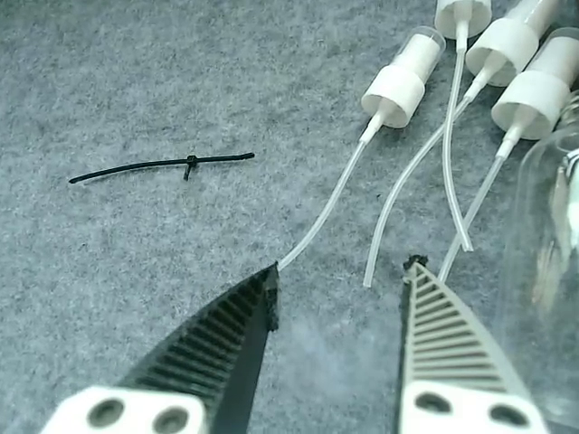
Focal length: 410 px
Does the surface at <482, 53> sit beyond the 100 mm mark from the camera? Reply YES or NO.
YES
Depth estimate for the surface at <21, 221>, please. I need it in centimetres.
Roughly 24.1 cm from the viewpoint.
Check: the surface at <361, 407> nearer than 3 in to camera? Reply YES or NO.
NO
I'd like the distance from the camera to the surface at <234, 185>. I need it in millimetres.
205 mm from the camera.
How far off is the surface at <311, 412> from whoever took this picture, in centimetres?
Its depth is about 16.5 cm.
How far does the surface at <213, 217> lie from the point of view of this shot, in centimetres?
Close to 20.3 cm.
